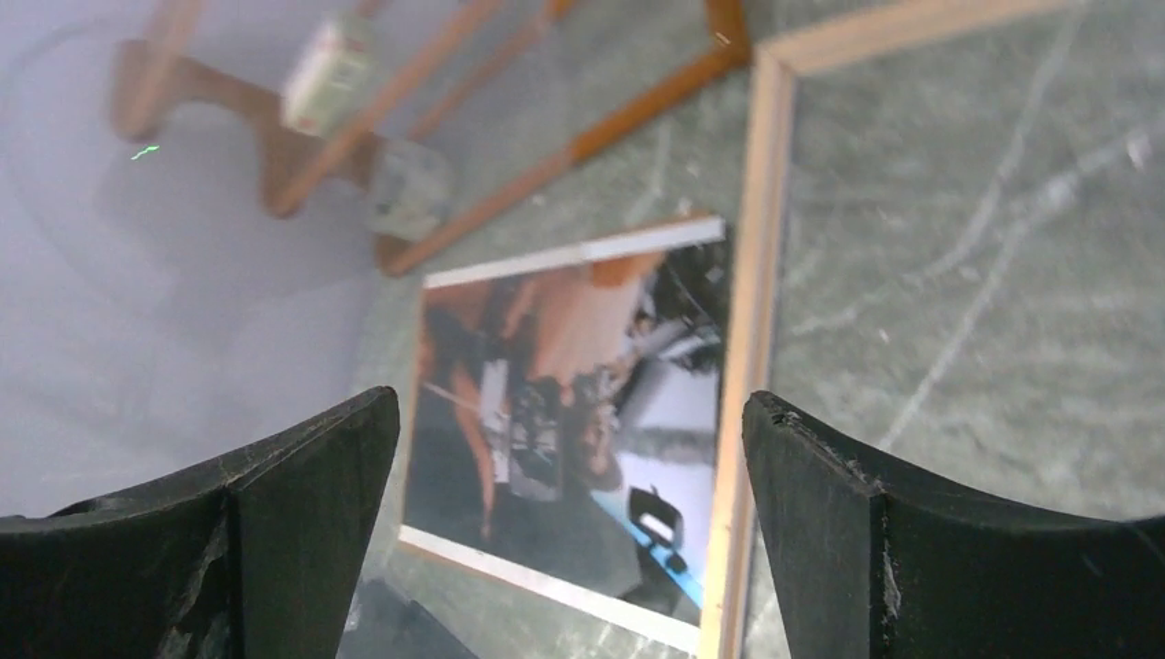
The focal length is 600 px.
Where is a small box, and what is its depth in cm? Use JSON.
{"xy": [329, 78], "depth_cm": 53.3}
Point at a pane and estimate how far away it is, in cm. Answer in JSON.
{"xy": [973, 328], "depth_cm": 31.5}
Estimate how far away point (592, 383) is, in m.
0.49
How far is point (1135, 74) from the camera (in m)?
0.28
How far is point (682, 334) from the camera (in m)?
0.44
